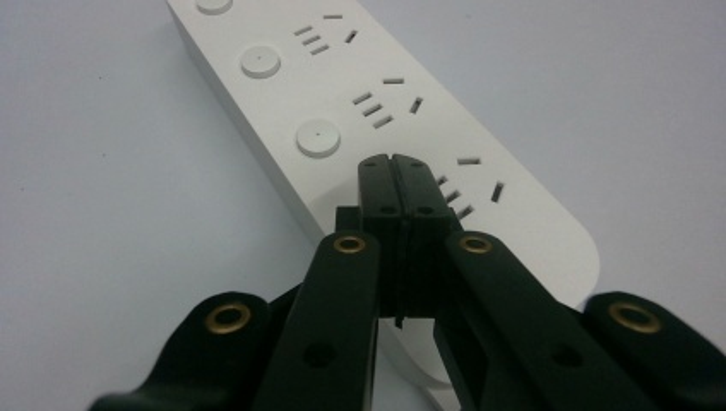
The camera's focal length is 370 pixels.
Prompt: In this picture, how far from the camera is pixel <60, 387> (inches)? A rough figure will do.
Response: 5

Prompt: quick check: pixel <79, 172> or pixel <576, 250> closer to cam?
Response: pixel <576, 250>

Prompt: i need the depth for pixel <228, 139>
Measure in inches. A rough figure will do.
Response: 6

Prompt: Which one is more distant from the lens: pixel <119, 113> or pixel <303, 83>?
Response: pixel <119, 113>

